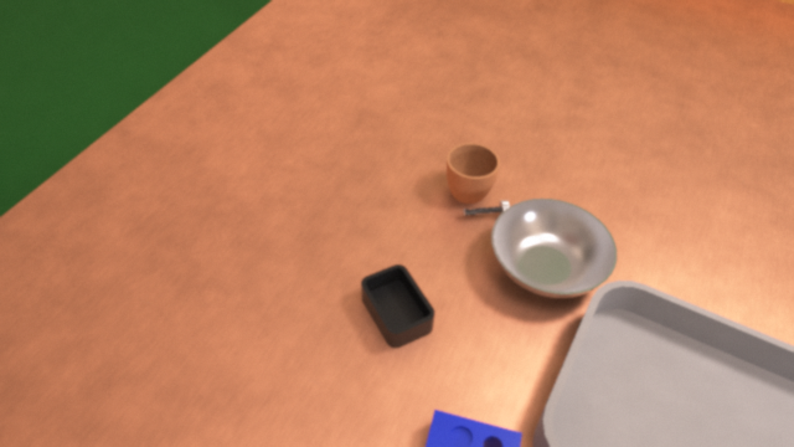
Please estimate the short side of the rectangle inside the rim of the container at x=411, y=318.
2.0 inches.
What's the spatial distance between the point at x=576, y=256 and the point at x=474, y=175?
7.6 inches.
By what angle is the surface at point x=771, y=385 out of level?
0°.
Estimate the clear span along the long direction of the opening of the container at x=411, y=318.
3.1 inches.
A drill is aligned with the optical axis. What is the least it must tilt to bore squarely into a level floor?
42°.
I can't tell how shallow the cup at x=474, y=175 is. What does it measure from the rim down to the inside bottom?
2.2 inches.
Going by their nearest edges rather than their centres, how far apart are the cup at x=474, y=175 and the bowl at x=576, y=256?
2.0 inches.
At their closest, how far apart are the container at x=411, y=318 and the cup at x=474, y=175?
6.1 inches.
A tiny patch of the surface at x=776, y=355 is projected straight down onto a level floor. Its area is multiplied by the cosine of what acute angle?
90°.
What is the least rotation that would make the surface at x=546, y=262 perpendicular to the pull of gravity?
0°.
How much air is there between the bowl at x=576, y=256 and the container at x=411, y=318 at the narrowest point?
4.0 inches.
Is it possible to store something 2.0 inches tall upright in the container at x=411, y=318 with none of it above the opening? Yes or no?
No.
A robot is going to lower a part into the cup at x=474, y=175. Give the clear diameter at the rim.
2.6 inches.
